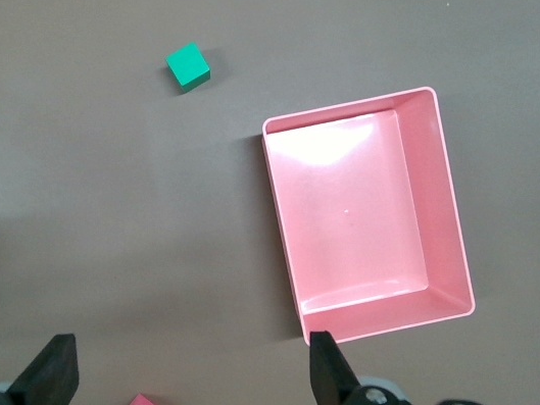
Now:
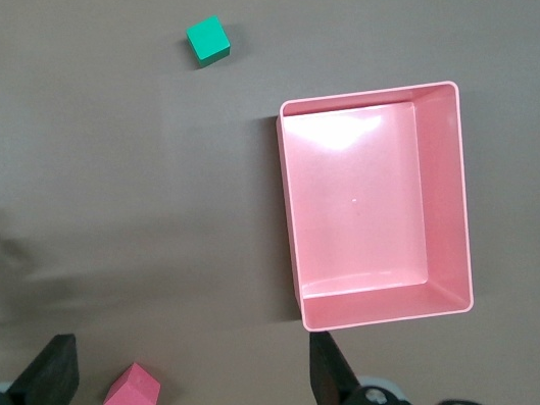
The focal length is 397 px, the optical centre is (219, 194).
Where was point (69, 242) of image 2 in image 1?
[65, 275]
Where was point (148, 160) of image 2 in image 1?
[138, 187]
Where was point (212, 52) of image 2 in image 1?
[193, 77]
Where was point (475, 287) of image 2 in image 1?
[476, 289]
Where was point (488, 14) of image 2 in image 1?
[458, 20]
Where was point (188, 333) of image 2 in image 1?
[191, 359]
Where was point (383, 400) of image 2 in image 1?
on the gripper
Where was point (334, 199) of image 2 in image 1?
[326, 211]
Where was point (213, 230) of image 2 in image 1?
[208, 252]
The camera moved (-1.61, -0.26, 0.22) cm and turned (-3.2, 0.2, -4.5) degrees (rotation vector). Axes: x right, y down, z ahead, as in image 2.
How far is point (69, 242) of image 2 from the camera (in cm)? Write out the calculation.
Match in image 1: (65, 275)
Lens distortion: small
Corrected for the turn = (65, 275) rotated by (3.2, -0.2, 4.5) degrees = (60, 240)
Shift in x = 60 - 69 = -9 px, too small to triangulate
Depth by eye ≈ 64.3 cm
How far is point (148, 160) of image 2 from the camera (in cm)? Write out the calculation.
Match in image 1: (138, 187)
Lens distortion: small
Corrected for the turn = (138, 187) rotated by (3.2, -0.2, 4.5) degrees = (138, 158)
Shift in x = 138 - 148 = -10 px
Pixels from centre = 138 - 219 = -81 px
Depth = (focal length · move right - pixels from centre · move ahead) / shift = (397 · (-1.61) - (-81) · 0.22) / (-10) = (-639.17 - (-17.82)) / (-10) = -621.35 / (-10) = 62.1 cm
